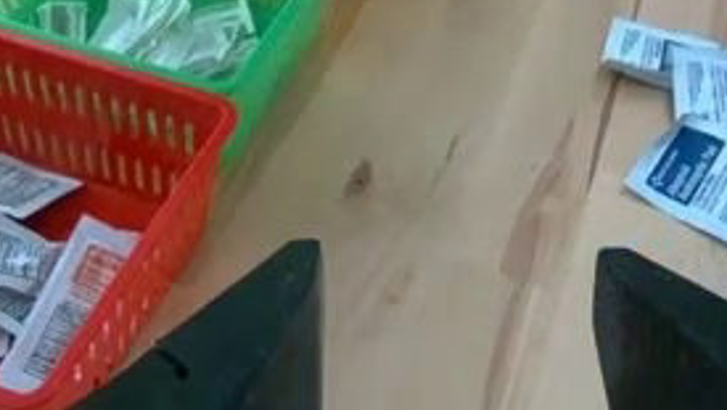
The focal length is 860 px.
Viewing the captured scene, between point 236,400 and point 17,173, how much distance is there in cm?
27.8

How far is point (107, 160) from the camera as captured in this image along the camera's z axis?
0.31 m

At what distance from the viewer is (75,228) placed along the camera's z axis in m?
0.29

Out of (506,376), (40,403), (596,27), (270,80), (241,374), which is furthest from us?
(596,27)

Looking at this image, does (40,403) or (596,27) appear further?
(596,27)

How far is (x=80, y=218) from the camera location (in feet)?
1.01

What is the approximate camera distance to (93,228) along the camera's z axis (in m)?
0.29

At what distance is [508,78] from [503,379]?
14.2 centimetres

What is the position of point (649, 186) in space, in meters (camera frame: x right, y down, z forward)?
(0.111, -0.007, 0.329)

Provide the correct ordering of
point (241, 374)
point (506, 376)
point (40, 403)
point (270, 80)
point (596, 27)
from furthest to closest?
point (596, 27)
point (270, 80)
point (506, 376)
point (40, 403)
point (241, 374)

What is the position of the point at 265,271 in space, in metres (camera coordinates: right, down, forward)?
(-0.011, 0.007, 0.098)

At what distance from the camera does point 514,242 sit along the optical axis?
31.4 centimetres

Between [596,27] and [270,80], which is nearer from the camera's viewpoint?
[270,80]

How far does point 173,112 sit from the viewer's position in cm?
28.2

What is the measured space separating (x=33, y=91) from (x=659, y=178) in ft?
0.77

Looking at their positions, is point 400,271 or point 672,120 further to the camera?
point 672,120

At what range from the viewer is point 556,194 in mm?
329

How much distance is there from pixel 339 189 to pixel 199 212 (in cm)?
6.1

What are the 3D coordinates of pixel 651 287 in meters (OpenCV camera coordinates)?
(0.031, 0.009, 0.091)

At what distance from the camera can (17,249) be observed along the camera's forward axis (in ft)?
0.94

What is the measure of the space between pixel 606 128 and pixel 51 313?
0.729 ft

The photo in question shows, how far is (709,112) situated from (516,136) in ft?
0.27

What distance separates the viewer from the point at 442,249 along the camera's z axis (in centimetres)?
31.1
